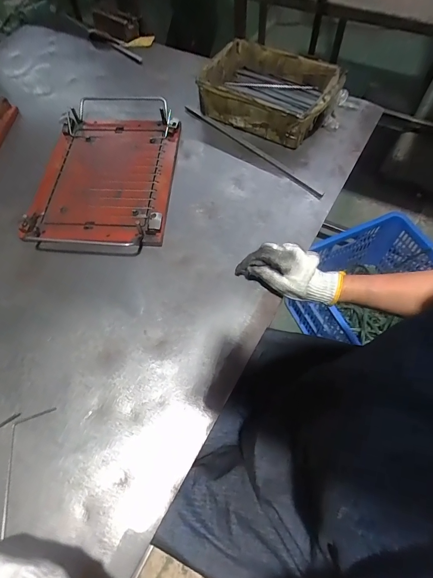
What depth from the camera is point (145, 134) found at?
26.03 inches

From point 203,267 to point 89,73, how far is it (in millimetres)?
602

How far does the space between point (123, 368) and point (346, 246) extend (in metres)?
0.891

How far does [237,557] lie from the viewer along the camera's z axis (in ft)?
1.489

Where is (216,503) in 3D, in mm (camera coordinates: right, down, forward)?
(0, 329, 508)

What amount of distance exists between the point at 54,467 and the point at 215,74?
0.756m

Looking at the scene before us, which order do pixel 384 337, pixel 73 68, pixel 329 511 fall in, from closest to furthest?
pixel 329 511 → pixel 384 337 → pixel 73 68

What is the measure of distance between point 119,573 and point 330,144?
73.3 cm

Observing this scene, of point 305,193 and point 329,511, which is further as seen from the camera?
point 305,193

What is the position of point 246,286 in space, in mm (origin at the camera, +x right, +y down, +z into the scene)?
(48, -4, 524)

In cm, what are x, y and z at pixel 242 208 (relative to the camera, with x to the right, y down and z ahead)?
(4.6, -14.4, 59.3)

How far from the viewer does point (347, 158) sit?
634 millimetres

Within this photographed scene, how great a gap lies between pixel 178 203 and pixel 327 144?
316mm

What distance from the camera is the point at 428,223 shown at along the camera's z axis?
1.331 m

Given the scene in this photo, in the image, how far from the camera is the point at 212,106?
2.182 feet

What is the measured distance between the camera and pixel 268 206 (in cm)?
58.9

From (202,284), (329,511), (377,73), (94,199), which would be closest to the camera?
(329,511)

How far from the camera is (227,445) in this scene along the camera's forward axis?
0.667 metres

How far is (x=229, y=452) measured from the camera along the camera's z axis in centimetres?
63.4

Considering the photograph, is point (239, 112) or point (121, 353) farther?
point (239, 112)

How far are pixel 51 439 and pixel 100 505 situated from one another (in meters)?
0.102

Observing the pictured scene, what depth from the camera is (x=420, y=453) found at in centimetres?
22.6

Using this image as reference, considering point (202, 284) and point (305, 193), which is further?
point (305, 193)
